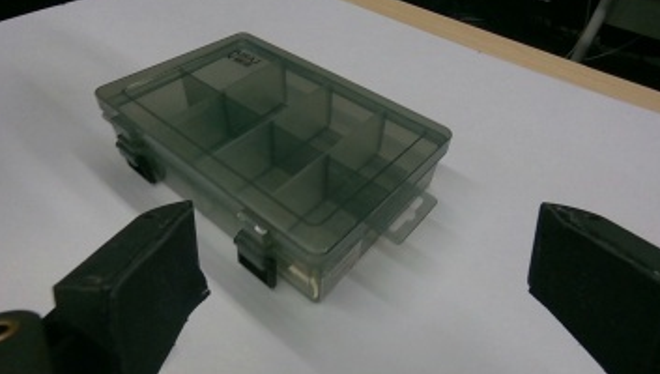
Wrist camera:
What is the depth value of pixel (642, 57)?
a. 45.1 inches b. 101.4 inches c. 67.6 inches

c

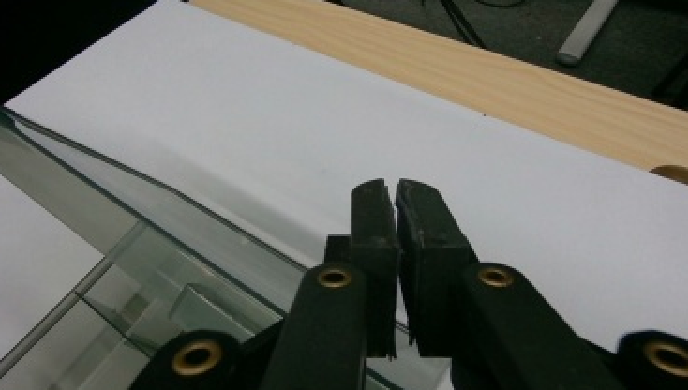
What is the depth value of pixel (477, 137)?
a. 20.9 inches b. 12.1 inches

b

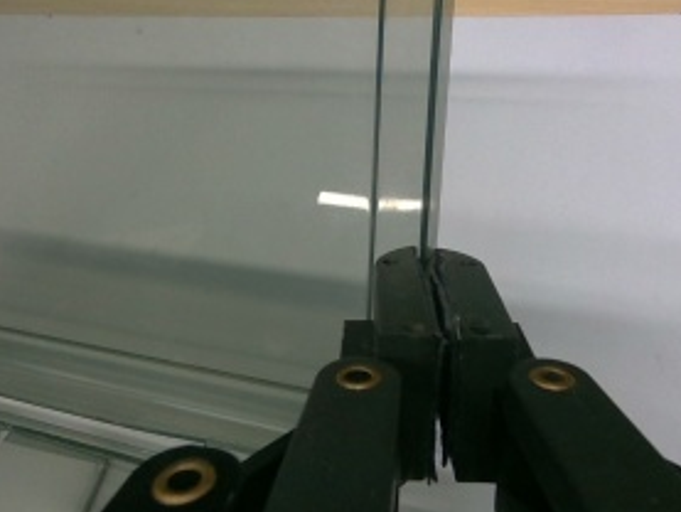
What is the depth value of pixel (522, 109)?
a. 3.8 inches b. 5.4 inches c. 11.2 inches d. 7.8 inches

d

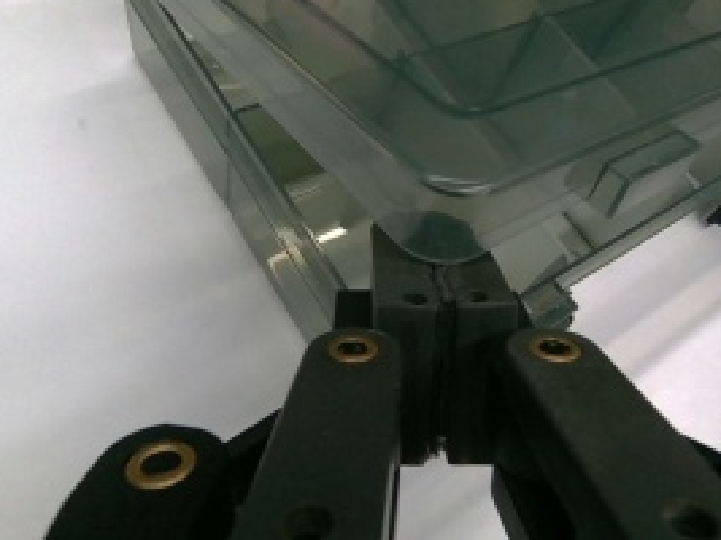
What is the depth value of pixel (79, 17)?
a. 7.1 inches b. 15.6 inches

a

